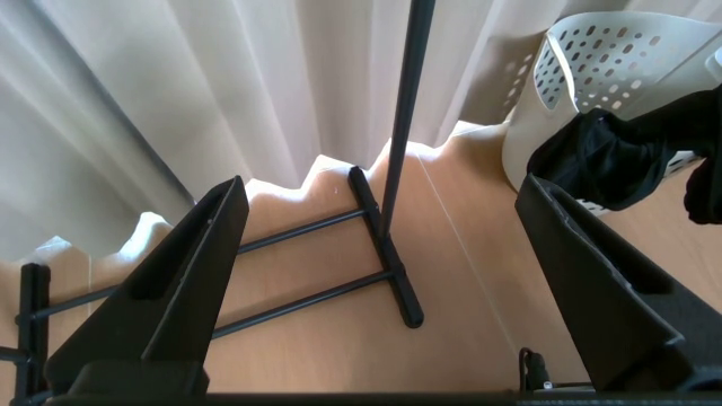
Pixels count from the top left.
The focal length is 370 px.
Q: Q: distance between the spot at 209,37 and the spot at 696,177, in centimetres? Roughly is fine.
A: approximately 84 cm
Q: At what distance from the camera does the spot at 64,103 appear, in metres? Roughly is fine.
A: approximately 0.50 m
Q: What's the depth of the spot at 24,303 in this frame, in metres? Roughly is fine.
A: approximately 0.81 m
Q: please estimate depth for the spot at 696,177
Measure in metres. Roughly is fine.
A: approximately 0.64 m
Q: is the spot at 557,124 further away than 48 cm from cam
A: yes
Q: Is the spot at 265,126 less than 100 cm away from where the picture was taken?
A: yes
